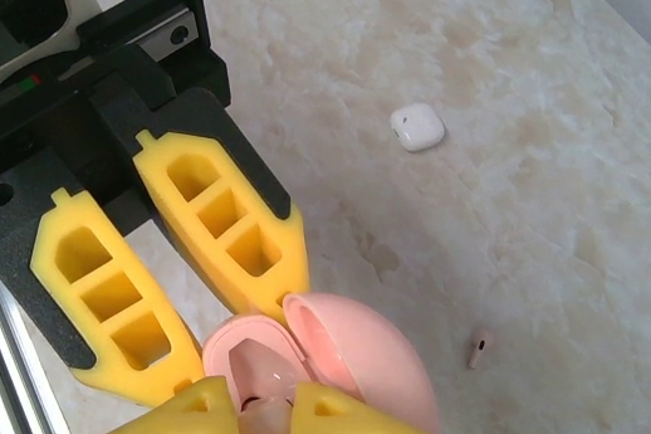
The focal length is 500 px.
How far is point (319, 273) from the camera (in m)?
0.413
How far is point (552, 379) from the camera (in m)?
0.398
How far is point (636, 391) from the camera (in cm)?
40.1
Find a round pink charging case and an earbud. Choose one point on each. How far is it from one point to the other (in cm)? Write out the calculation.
Round pink charging case: at (343, 345), depth: about 9.2 cm
Earbud: at (483, 339), depth: about 39.2 cm
Offset in the image plane: about 17.4 cm
Depth offset = 39.2 - 9.2 = 30.0 cm
Distance = sqrt(offset in the image plane^2 + depth offset^2) = sqrt(17.4^2 + 30.0^2) = 34.7 cm
